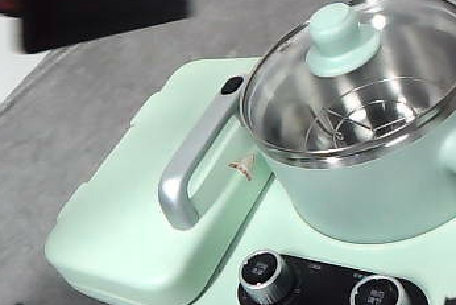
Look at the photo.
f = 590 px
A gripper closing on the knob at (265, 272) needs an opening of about 1.3 inches.
